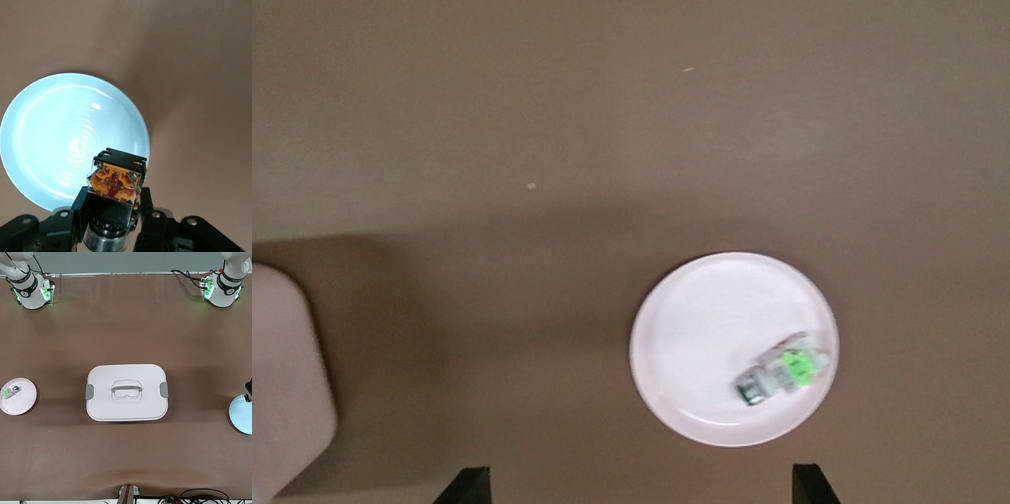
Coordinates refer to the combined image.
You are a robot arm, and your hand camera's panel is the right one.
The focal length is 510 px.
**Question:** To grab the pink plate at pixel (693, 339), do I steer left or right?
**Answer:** To line up with the pink plate at pixel (693, 339), the gripper must shift right.

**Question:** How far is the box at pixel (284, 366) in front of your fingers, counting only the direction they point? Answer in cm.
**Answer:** For the fingertips to be even with the box at pixel (284, 366), the arm must advance 25.8 cm.

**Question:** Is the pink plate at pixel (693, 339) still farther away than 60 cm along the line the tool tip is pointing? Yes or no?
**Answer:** No.

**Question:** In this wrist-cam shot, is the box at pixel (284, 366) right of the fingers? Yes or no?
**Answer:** No.

